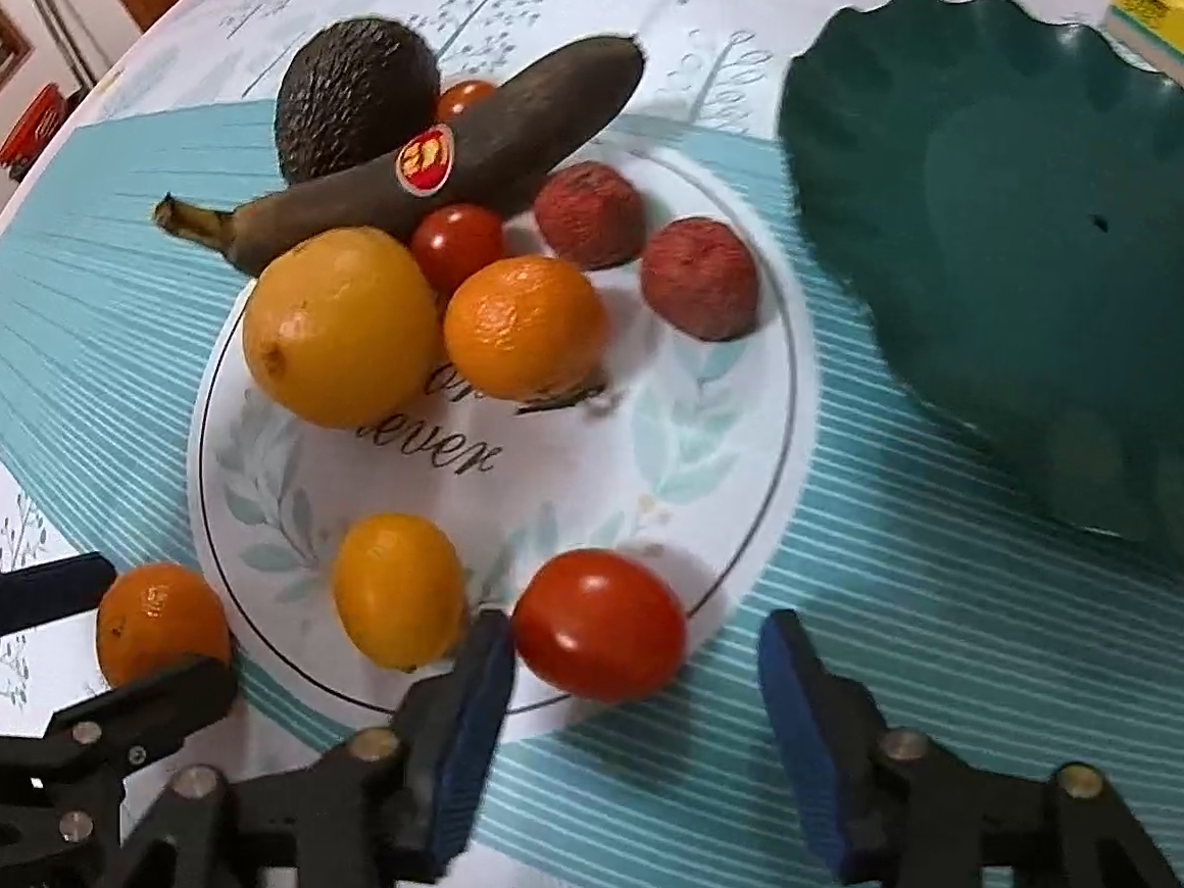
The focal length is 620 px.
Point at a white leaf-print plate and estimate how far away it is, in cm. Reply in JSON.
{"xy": [737, 411], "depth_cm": 15.8}
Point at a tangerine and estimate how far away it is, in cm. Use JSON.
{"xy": [160, 622], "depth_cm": 12.3}
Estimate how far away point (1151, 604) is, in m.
0.127
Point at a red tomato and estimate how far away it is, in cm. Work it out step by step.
Pixel: (599, 622)
Opposite edges: (527, 585), (677, 672)
Apparent size = √((677 − 527)² + (672 − 585)²) = 173 px
Actual size ≈ 3.6 cm
Depth = focal length × actual size ÷ apparent size = 620 × 3.6 ÷ 173 = 12.9 cm
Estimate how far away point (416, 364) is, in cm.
14.8
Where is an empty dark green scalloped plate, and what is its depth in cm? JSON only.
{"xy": [1073, 291], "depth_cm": 15.4}
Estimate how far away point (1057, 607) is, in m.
0.132
